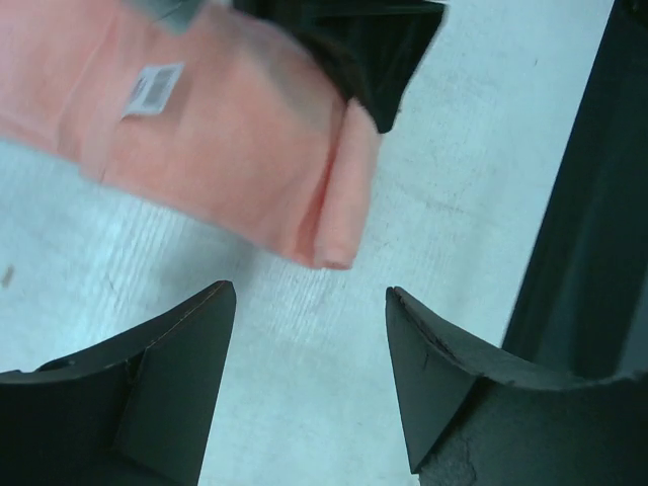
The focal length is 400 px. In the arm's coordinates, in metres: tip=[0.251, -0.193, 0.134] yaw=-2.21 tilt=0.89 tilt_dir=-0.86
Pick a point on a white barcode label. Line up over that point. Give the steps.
White barcode label: pixel (156, 81)
Spot straight below the gripper: (269, 267)
Gap right in the image ≈ -0.070 m
Gap up in the image ≈ 0.110 m
Image right, in the arm's axes = (cos(yaw), sin(yaw)) = (cos(-2.21), sin(-2.21)) = (-0.597, -0.803)
Image up, in the arm's axes = (-sin(yaw), cos(yaw)) = (0.803, -0.597)
Move = gap right · image right + gap up · image up = -0.070 · (-0.597, -0.803) + 0.110 · (0.803, -0.597) = (0.130, -0.009) m
Goal = tip + move = (0.251, -0.193) + (0.130, -0.009) = (0.381, -0.202) m
Length of the move = √(0.130² + (-0.009)²) = 0.130 m
Lined up before moving (within 0.02 m)? 0.130 ≥ 0.02, so no
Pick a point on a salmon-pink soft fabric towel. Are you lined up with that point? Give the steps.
Salmon-pink soft fabric towel: pixel (255, 147)
Spot straight below the gripper: (269, 267)
Gap right in the image ≈ -0.012 m
Gap up in the image ≈ 0.075 m
Image right, in the arm's axes = (cos(yaw), sin(yaw)) = (cos(-2.21), sin(-2.21)) = (-0.597, -0.803)
Image up, in the arm's axes = (-sin(yaw), cos(yaw)) = (0.803, -0.597)
Move = gap right · image right + gap up · image up = -0.012 · (-0.597, -0.803) + 0.075 · (0.803, -0.597) = (0.067, -0.035) m
Goal = tip + move = (0.251, -0.193) + (0.067, -0.035) = (0.318, -0.228) m
Length of the move = √(0.067² + (-0.035)²) = 0.076 m
Lined up (within 0.02 m)? 0.076 ≥ 0.02, so no
